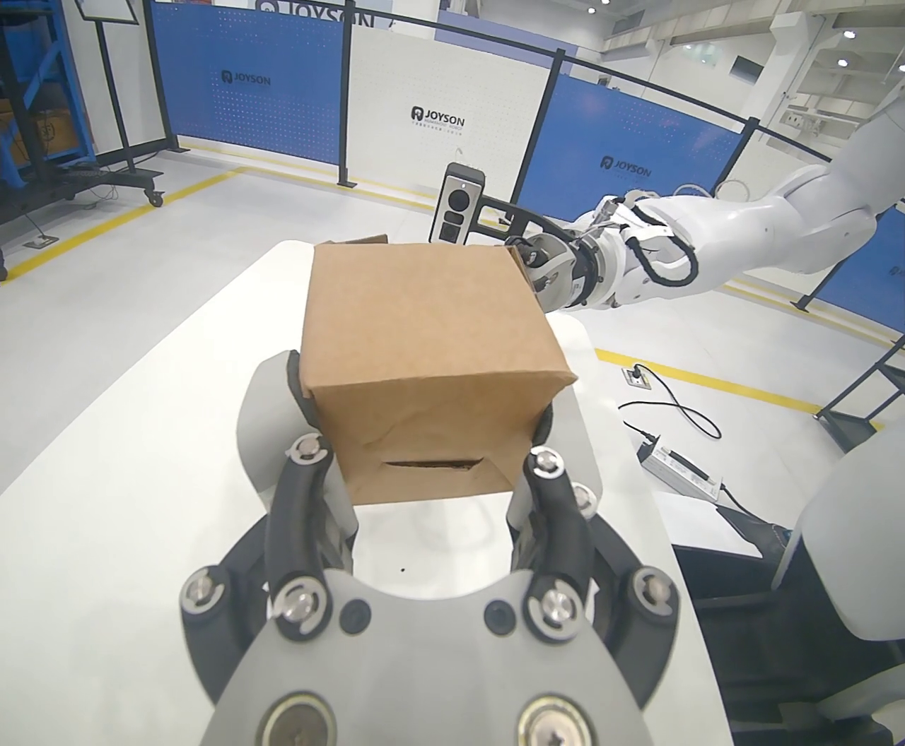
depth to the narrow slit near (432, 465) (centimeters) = 12.4
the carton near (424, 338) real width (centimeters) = 7.8
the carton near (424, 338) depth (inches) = 4.0
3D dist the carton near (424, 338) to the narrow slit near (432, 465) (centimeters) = 4.9
